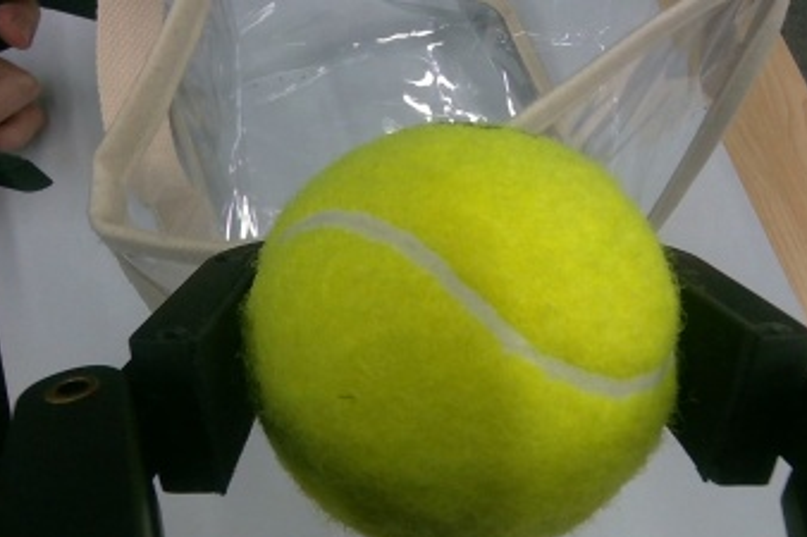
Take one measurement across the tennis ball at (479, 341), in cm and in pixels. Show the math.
Actual size ≈ 6.2 cm
Endpoints: (247, 341), (674, 341)
Size in pixels = 674 − 247 = 427 px
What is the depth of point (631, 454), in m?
0.070
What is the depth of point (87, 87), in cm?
36.1
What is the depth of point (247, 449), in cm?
31.3
